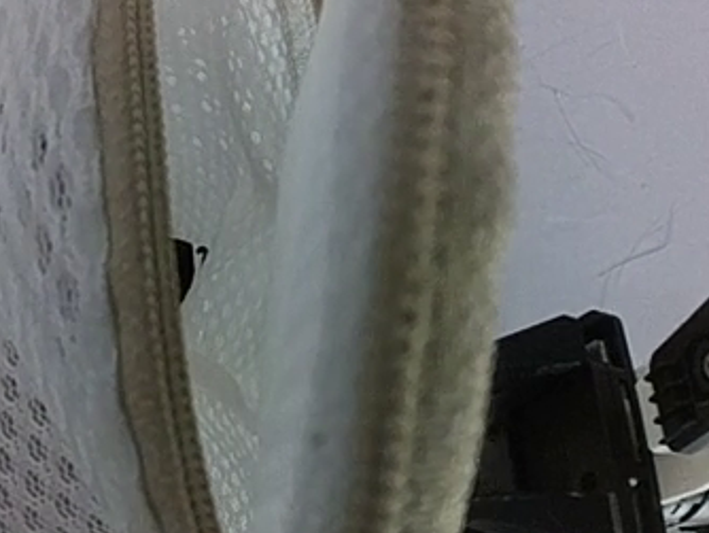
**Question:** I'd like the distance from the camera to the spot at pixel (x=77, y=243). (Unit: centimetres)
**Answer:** 7.6

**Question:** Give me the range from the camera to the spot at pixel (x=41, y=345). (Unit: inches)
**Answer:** 3.1

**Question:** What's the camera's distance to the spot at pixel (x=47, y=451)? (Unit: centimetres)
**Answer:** 8.1

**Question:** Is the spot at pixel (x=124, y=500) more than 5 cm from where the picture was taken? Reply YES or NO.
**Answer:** YES

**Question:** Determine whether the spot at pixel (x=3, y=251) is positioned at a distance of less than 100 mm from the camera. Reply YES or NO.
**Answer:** YES

